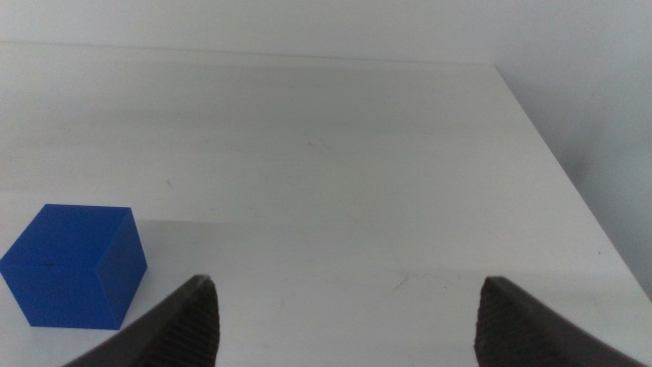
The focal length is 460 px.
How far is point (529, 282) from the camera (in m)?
0.310
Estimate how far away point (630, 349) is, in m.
0.270
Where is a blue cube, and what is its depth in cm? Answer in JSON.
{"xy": [73, 265], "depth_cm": 24.0}
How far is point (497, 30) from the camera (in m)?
0.592
